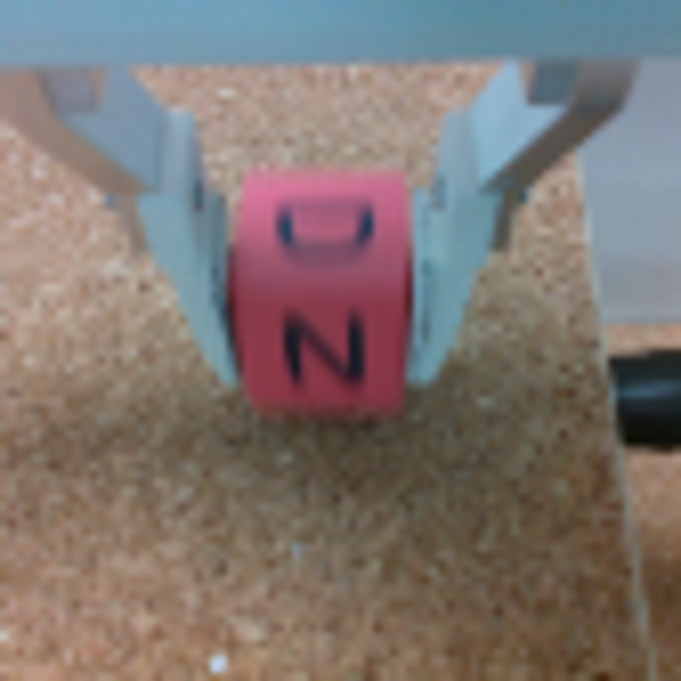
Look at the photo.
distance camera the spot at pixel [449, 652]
Close to 0.158 meters.
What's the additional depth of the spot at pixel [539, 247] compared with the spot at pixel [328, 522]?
Just about 0.047 meters.
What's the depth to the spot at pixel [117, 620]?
Close to 0.168 meters.
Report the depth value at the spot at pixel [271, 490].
Maybe 0.183 meters.
